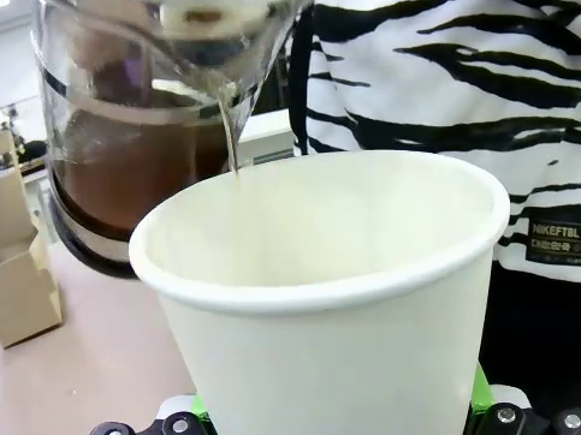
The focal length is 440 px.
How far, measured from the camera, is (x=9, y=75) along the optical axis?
496.0 centimetres

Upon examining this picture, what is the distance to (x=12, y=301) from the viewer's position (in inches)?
15.99

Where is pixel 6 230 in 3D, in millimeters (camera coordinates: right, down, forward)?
(-357, 11, 469)

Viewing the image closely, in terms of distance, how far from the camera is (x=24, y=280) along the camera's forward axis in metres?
0.410

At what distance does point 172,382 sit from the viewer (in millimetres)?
327

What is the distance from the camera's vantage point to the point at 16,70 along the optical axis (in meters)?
5.011

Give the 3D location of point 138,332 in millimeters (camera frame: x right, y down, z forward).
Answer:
(-153, 113, 410)

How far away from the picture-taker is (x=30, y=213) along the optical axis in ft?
1.600

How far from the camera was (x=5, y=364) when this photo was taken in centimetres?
37.9

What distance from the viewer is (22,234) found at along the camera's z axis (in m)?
0.484

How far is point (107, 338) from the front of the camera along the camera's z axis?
1.336ft

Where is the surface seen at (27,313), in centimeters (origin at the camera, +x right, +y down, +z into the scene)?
(-29.5, 10.2, 41.9)
